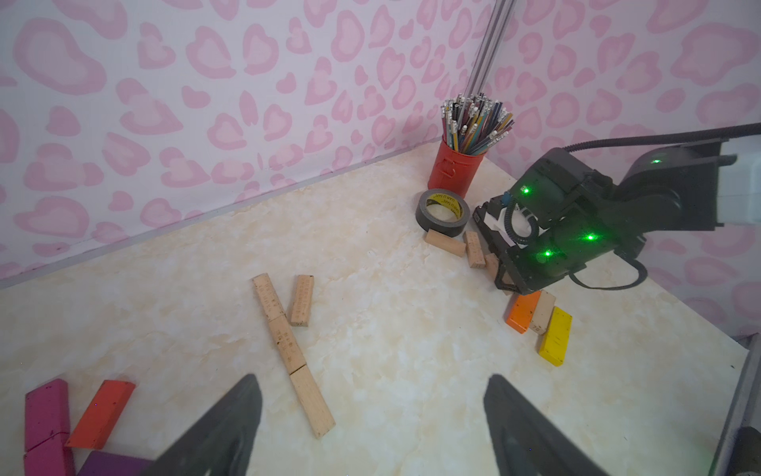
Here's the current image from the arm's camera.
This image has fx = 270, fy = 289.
If this photo were rotated 90 degrees clockwise, would the yellow block at (553, 348) be above or below the orange block at (93, 428)?
=> Below.
To crop the orange block at (93, 428) out of the photo while keeping the yellow block at (553, 348), which edge should you trim from: bottom or top?
=> Bottom.
If someone accidentally deleted half the image and the orange block at (93, 428) survived, which half went, left or right?
=> Right.
To shift a digital zoom from framing the pale wood block at (307, 390) to framing the yellow block at (553, 348), which horizontal direction must the view pan in the image, right or left?
=> Right.
